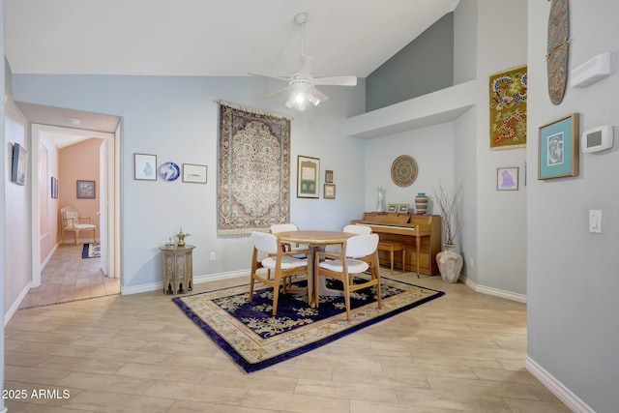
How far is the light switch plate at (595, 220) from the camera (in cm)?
140.4
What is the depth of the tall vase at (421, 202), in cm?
472.3
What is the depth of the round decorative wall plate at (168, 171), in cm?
368.9
